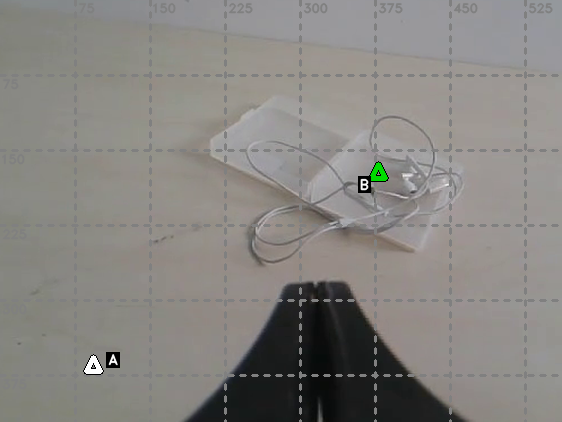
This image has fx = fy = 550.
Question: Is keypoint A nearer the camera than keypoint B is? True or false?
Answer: true

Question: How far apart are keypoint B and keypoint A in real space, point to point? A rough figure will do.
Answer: I get 11 inches.

